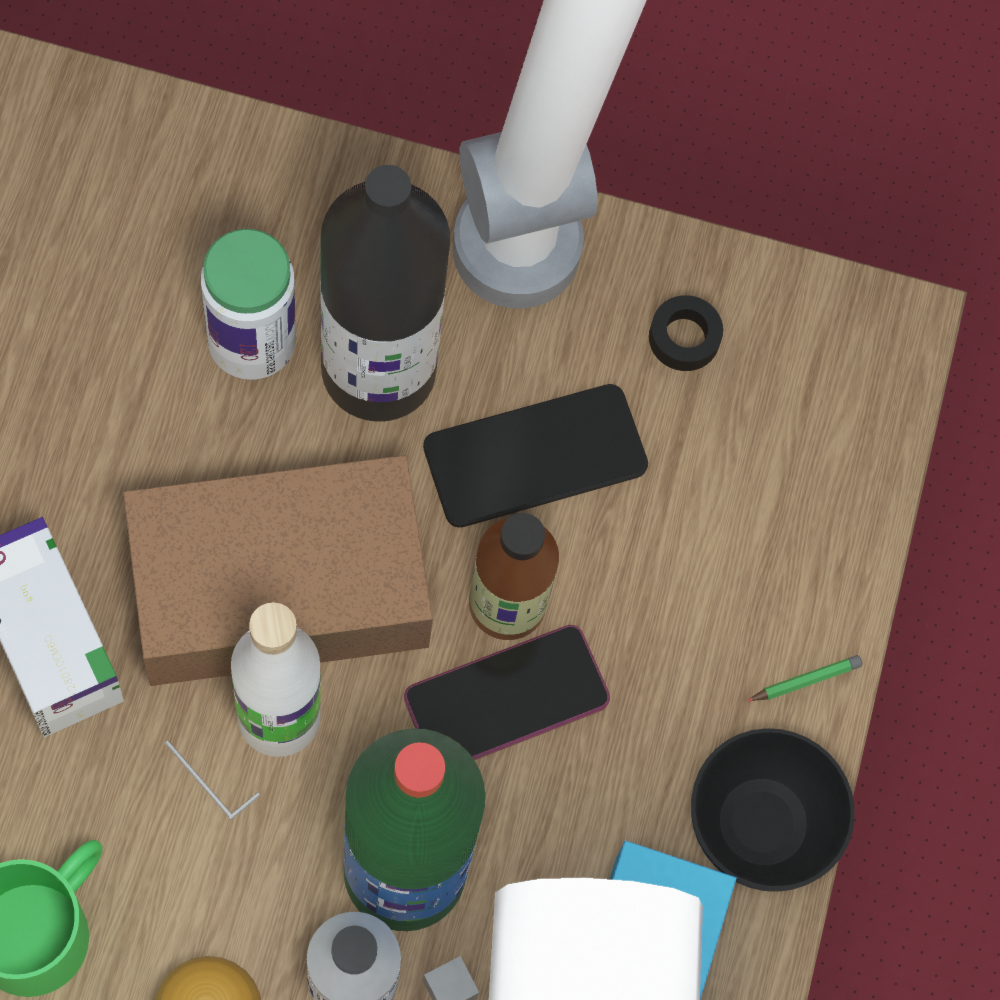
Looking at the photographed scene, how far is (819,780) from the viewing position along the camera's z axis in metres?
1.866

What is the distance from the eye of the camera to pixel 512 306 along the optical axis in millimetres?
1991

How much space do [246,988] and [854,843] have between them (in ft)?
3.999

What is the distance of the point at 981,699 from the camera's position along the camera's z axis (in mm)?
2902

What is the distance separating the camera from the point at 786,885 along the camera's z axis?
5.946 ft

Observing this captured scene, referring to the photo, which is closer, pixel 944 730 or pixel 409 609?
pixel 409 609

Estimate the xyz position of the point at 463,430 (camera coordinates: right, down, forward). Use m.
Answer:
(-0.028, -0.052, 1.953)

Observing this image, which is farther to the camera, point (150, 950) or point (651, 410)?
point (651, 410)

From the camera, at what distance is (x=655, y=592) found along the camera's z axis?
1.929 meters

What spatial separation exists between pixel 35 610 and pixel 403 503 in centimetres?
27.1

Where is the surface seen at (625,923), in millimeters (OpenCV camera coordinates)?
(55, 186, 1137)

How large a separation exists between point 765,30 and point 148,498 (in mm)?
1550

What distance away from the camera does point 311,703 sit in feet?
5.834

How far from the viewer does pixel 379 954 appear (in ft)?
5.627

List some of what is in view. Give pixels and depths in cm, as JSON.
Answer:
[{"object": "block", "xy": [451, 982], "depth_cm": 179.5}, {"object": "jar", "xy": [249, 304], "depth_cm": 183.7}]

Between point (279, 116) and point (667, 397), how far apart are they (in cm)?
38.0

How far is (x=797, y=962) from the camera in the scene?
184.4cm

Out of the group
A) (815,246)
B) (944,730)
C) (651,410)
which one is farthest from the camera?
(815,246)
